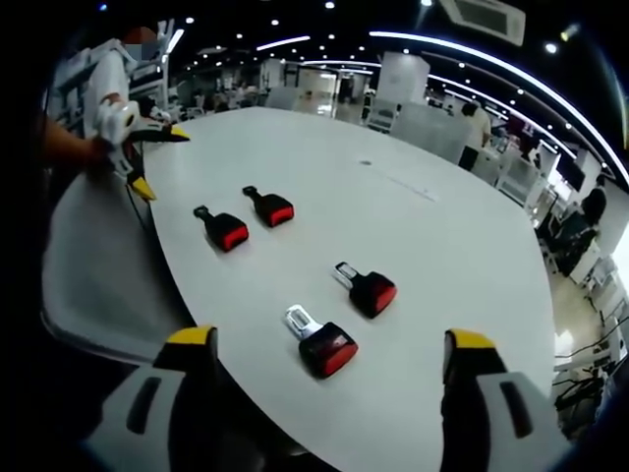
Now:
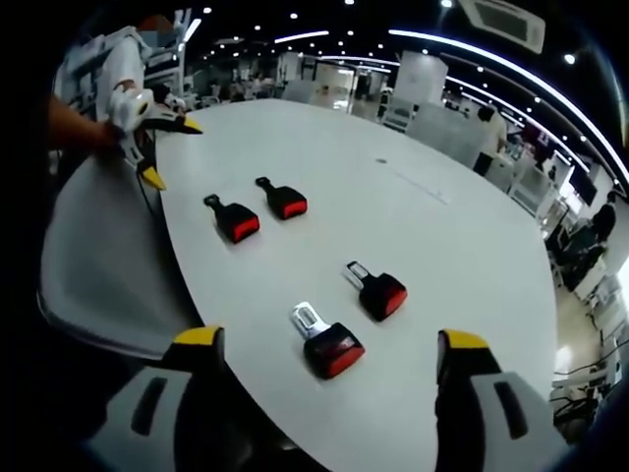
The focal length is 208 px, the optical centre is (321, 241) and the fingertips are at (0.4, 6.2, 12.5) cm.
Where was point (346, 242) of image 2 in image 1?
[333, 244]
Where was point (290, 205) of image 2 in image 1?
[277, 211]
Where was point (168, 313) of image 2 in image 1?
[163, 322]
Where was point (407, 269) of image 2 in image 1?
[396, 267]
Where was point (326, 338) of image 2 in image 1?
[318, 338]
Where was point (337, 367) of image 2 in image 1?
[332, 365]
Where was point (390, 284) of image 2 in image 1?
[379, 282]
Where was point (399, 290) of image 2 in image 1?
[388, 287]
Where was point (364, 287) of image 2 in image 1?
[353, 286]
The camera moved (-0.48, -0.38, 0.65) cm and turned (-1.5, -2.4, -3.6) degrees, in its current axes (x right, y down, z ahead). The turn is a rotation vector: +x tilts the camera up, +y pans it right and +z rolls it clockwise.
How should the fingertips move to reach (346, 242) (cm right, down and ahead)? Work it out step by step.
In image 1: (333, 244)
Lens distortion: small
Corrected for the turn = (333, 244) rotated by (1.5, 2.4, 3.6) degrees = (342, 240)
Disparity in x = 342 − 346 = -4 px, too small to triangulate
Depth ≈ 32.8 cm
Right of the camera = (x − centre x) × depth ÷ focal length = (346 − 321) × 32.8 ÷ 208 = 3.9 cm
Down from the camera = (y − centre y) × depth ÷ focal length = (242 − 241) × 32.8 ÷ 208 = 0.2 cm
Offset = (right, down, depth) − fingertips = (3.9, 0.2, 32.8) − (0.4, 6.2, 12.5) = (3.5, -6.0, 20.3) cm
Would the fingertips close on that exact spot? no
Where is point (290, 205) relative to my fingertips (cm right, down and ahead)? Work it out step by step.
In image 1: (277, 211)
Lens distortion: small
Corrected for the turn = (277, 211) rotated by (1.5, 2.4, 3.6) degrees = (288, 203)
Disparity in x = 288 − 290 = -2 px, too small to triangulate
Depth ≈ 33.3 cm
Right of the camera ≈ -5.1 cm
Down from the camera ≈ -5.9 cm
Offset = (right, down, depth) − fingertips = (-5.1, -5.9, 33.3) − (0.4, 6.2, 12.5) = (-5.5, -12.1, 20.8) cm
Would the fingertips close on that exact spot? no
